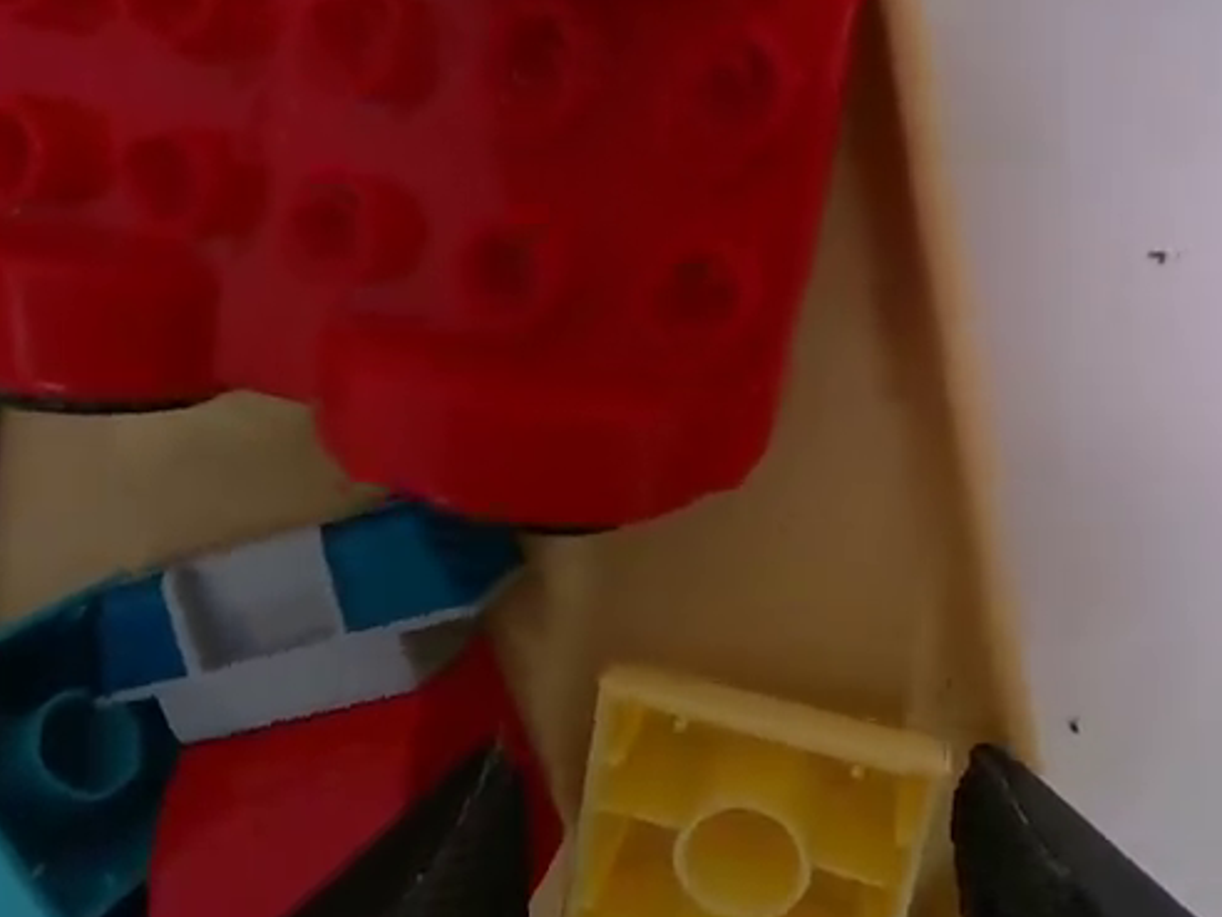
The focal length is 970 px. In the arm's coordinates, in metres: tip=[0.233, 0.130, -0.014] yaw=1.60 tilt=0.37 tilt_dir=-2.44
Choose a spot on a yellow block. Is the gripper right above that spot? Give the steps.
Yellow block: at (746, 871)
Going straight down, the gripper lands at: (737, 797)
Offset right in the picture ≈ 0.001 m
Offset up in the picture ≈ -0.008 m
Picture right, in the arm's axes = (cos(yaw), sin(yaw)) = (cos(1.60), sin(1.60)) = (-0.029, 1.000)
Picture up, in the arm's axes = (-sin(yaw), cos(yaw)) = (-1.000, -0.029)
Move = offset right · picture right + offset up · picture up = 0.001 · (-0.029, 1.000) + (-0.008) · (-1.000, -0.029) = (0.008, 0.001) m
Goal = tip + move = (0.233, 0.130) + (0.008, 0.001) = (0.241, 0.131) m
Distance to move = √(0.008² + 0.001²) = 0.008 m
Lined up (within 0.02 m)? 0.008 < 0.02, so yes
